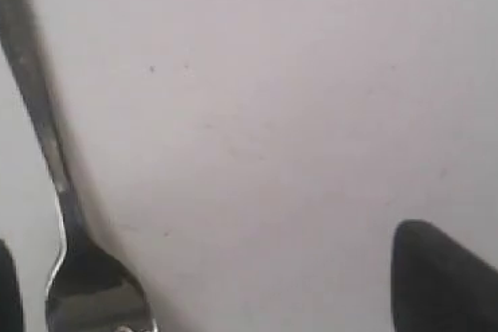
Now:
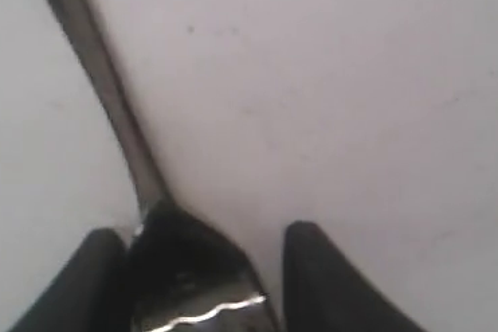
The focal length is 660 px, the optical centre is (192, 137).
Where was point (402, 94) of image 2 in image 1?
[298, 123]
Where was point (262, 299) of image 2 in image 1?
on the gripper
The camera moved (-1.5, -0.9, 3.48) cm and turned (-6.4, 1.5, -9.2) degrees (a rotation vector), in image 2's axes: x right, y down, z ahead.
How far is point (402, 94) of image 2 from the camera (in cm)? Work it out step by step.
Match in image 1: (298, 123)
Lens distortion: small
Without the rotation = (298, 123) rotated by (6.4, -1.5, 9.2) degrees = (288, 65)
Disparity in x = 288 − 402 = -114 px
Pixels from centre = 288 − 192 = 96 px
Depth = (focal length × move right − pixels from centre × move ahead) ÷ disparity = (660 × (-1.5) − 96 × 3.48) ÷ (-114) = (-990 − 334.08) ÷ (-114) = -1324.08 ÷ (-114) = 11.6 cm
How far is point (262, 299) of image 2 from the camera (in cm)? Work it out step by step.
Match in image 1: it moves with the camera, so can't triangulate
Depth ≈ 10.0 cm
